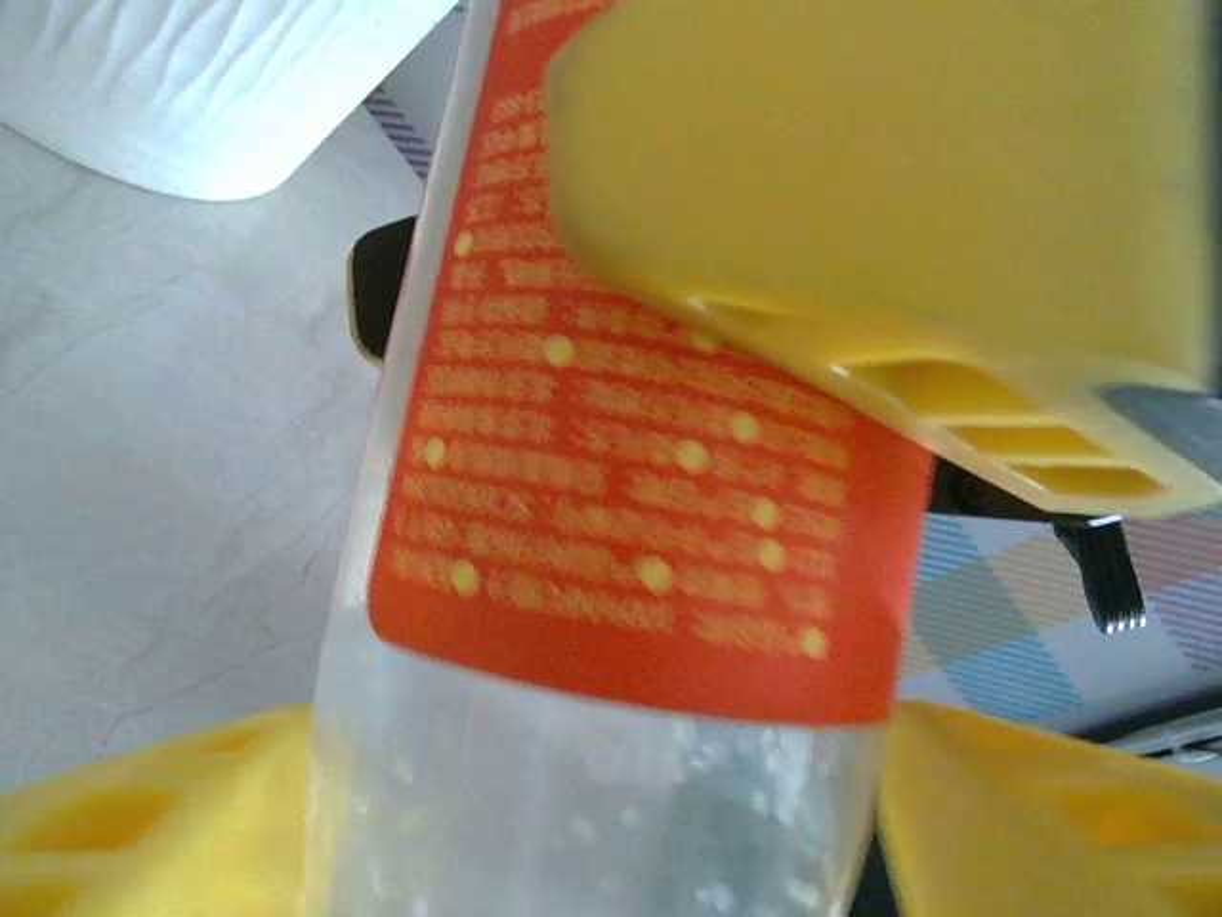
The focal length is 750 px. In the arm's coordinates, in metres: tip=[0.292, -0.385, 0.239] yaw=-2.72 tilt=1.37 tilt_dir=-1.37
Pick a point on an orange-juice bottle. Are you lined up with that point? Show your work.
Orange-juice bottle: pixel (613, 650)
Going straight down, the gripper lands at: (606, 744)
Gap right in the image ~ -0.022 m
Gap up in the image ~ -0.007 m (measured parallel to the ground, though from here the point appears above the landing spot)
Image right, in the arm's axes = (cos(yaw), sin(yaw)) = (cos(-2.72), sin(-2.72)) = (-0.912, -0.409)
Image up, in the arm's axes = (-sin(yaw), cos(yaw)) = (0.409, -0.912)
Move = gap right * image right + gap up * image up = -0.022 * (-0.912, -0.409) + (-0.007) * (0.409, -0.912) = (0.017, 0.015) m
Target = tip + move = (0.292, -0.385) + (0.017, 0.015) = (0.309, -0.370) m
Distance to move = sqrt(0.017**2 + 0.015**2) = 0.023 m
Lined up (within 0.02 m)? 0.023 >= 0.02, so no
